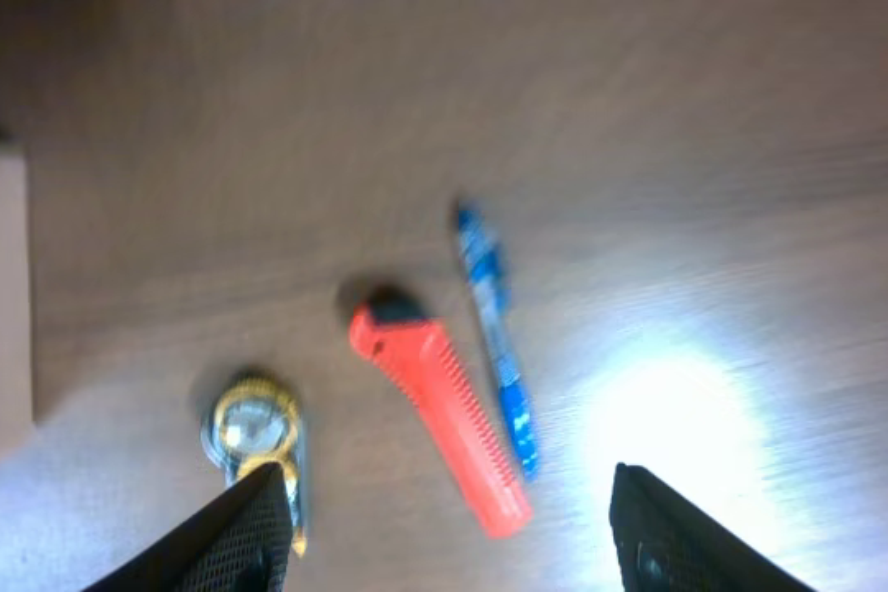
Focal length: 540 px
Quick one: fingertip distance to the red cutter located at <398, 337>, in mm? Distance is 151 mm.
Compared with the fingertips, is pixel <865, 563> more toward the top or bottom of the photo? Pixel <865, 563> is closer to the bottom edge than the fingertips.
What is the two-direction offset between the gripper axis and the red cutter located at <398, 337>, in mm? It's 26 mm to the left and 48 mm down.
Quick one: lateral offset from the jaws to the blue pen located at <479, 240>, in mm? 10 mm to the right or so.
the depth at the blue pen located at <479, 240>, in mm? 245 mm.
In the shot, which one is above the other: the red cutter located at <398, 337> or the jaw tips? The red cutter located at <398, 337> appears above the jaw tips in the shot.
